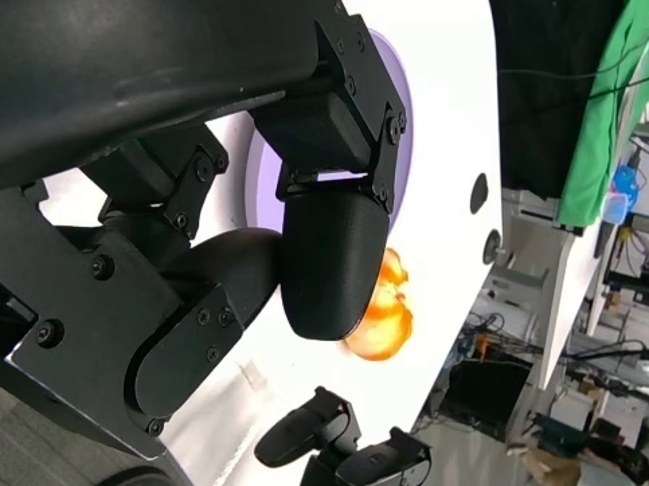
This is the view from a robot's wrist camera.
Give the depth of point x=387, y=400 relative to the camera. Report lengths in mm.
I'd estimate 671 mm.
How far is point x=379, y=203 from point x=50, y=404? Report lengths in mm.
Straight line: 83 mm.
Tell me if point x=379, y=203 is nearer to the camera than 240 mm.
Yes.
Compare point x=474, y=83 with point x=329, y=100: which one is closer to the camera?
Point x=329, y=100 sits closer.
In this photo, does point x=223, y=316 lie less than 150 mm from the point the shot was taken from?
Yes.
What distance is point x=106, y=46 from the camera at? Report lengths in mm.
61 mm.
How far back from the lens is point x=50, y=404? Report lengths in mm.
Approximately 84 mm.
Straight-line distance, point x=474, y=83 to point x=223, y=316? Report lengths in mm.
Estimated: 598 mm.
